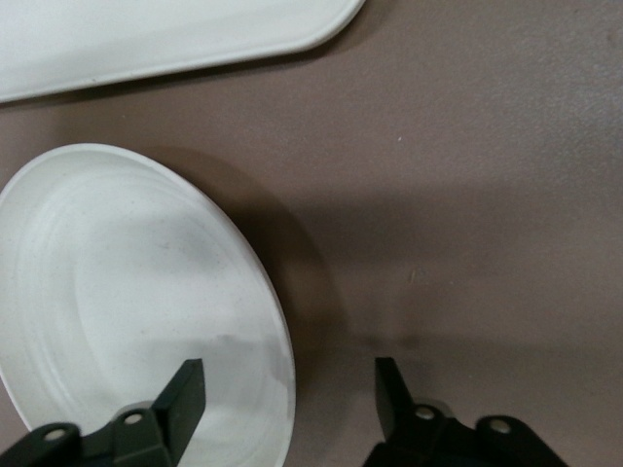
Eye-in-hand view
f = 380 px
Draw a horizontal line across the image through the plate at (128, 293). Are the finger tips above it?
no

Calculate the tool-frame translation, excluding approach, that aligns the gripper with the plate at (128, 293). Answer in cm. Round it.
9 left / 2 up

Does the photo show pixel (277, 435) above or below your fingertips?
below

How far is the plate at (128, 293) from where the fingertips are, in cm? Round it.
10

